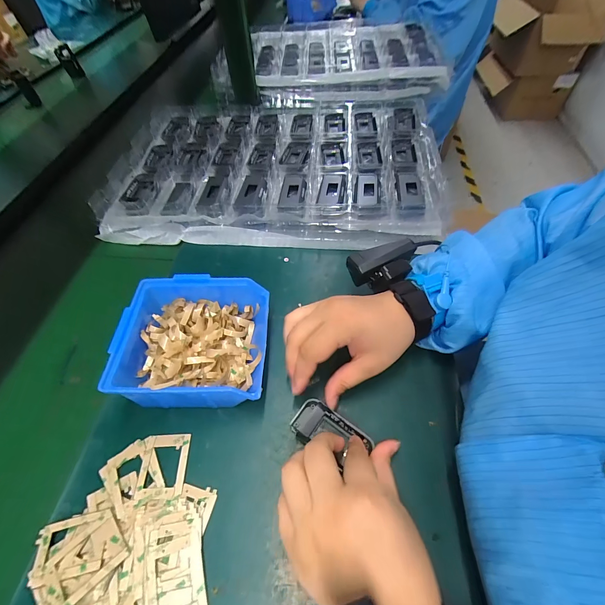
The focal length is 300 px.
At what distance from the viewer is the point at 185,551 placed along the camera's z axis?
0.783ft

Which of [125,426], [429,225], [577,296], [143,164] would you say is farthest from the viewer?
[143,164]

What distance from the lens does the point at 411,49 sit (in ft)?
2.094

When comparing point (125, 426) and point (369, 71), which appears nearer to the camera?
point (125, 426)

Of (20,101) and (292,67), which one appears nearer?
(292,67)

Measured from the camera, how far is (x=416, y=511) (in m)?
0.253

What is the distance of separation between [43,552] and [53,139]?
1.028m

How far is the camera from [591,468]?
0.165m

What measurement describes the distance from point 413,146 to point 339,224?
0.206 metres

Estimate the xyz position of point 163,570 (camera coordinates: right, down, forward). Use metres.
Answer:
(-0.105, 0.203, 0.232)

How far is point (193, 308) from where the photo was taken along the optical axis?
32.7cm

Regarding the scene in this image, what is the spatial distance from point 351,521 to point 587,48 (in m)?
2.234

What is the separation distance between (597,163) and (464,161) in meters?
0.624

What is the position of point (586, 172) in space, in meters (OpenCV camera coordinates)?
(1.433, -0.655, 1.537)

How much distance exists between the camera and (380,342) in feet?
0.889

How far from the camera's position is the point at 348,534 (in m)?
0.187

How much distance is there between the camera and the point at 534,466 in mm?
185

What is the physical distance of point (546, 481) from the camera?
0.177m

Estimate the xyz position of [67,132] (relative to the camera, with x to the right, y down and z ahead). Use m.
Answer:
(-0.668, -0.482, 0.867)

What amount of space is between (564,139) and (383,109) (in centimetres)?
160.7

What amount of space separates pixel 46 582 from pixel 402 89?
865mm

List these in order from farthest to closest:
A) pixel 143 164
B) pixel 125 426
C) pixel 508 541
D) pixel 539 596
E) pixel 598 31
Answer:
pixel 598 31, pixel 143 164, pixel 125 426, pixel 508 541, pixel 539 596

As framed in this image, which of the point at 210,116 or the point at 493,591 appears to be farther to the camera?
the point at 210,116
